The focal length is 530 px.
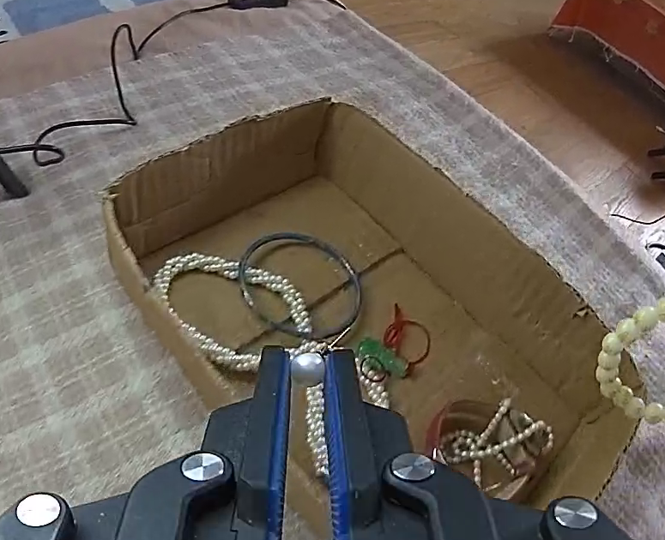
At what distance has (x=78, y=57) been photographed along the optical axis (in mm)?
408

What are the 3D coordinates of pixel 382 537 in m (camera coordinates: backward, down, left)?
(-0.072, 0.040, -0.008)

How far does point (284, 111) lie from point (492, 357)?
7.44 inches

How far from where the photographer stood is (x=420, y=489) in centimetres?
7.7

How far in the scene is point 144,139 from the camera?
360 millimetres

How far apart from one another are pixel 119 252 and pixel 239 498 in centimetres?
17.6

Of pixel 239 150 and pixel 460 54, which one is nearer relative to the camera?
pixel 239 150

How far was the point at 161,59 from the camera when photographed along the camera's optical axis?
42.6cm

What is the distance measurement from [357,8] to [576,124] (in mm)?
666

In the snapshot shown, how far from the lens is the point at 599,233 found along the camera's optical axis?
393 millimetres

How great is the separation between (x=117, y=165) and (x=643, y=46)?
157.9cm

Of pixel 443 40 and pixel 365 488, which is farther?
pixel 443 40

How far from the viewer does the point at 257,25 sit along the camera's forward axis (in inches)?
19.51

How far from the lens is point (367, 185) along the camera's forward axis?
13.30 inches

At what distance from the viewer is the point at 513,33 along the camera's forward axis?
57.77 inches

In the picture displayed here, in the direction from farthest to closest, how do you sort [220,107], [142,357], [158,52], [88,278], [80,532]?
1. [158,52]
2. [220,107]
3. [88,278]
4. [142,357]
5. [80,532]

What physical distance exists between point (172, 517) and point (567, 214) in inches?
15.86

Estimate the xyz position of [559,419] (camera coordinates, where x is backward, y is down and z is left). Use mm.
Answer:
(-283, 89, -133)

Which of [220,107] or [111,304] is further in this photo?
[220,107]

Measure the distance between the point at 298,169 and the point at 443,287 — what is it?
0.121 metres

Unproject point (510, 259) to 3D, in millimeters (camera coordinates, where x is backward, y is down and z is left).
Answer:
(-289, -5, -101)

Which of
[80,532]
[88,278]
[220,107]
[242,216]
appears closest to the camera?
[80,532]

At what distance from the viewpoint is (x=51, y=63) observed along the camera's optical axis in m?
0.395
